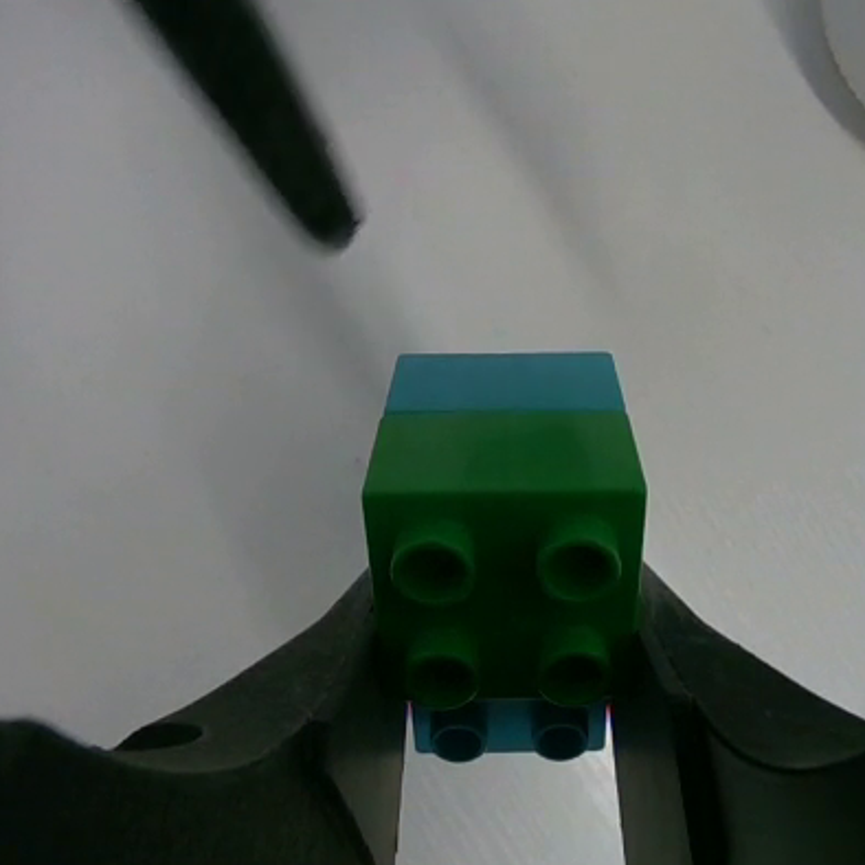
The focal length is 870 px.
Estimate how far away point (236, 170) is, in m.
0.325
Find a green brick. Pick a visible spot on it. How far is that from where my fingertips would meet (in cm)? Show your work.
Where the fingertips would meet: at (508, 582), depth ≈ 14.9 cm
Green brick: at (501, 517), depth ≈ 9.9 cm
Forward = object depth - fingertip depth = 9.9 - 14.9 = -5.0 cm
Right of the fingertips ≈ 0.0 cm
Down from the fingertips ≈ -1.5 cm
Total distance = √(forward² + right² + down²) = √((-5.0)² + 0.0² + (-1.5)²) = 5.2 cm
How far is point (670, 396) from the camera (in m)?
0.320
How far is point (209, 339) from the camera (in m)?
0.317
